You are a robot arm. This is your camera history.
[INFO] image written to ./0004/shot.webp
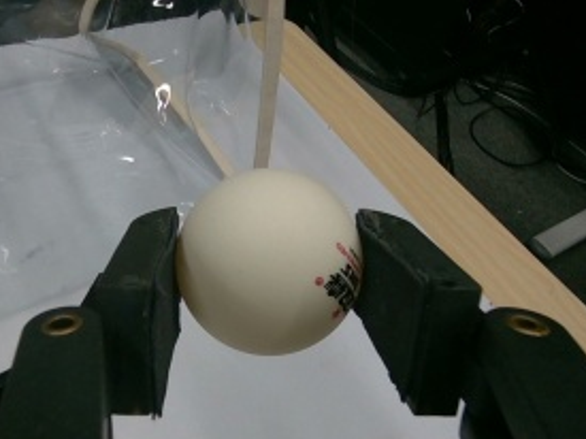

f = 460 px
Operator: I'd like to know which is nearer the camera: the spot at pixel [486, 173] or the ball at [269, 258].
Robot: ball at [269, 258]
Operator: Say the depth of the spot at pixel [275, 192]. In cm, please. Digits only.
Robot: 8.9
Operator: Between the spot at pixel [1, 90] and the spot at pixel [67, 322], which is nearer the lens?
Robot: spot at pixel [67, 322]
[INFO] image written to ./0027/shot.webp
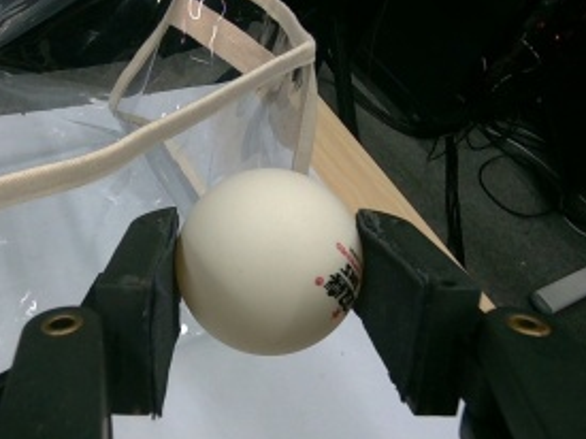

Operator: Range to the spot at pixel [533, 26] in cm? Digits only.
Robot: 159.3
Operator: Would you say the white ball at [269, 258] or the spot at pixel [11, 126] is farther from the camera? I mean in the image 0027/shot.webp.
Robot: spot at pixel [11, 126]
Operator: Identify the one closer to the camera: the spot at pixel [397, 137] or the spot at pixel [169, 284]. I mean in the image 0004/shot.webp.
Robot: spot at pixel [169, 284]
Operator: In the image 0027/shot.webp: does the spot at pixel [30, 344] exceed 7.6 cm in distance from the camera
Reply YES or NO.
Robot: NO.
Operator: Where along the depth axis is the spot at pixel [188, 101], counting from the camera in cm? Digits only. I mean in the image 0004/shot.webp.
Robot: 40.8
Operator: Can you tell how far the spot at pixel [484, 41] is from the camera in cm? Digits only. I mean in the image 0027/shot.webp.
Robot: 141.9
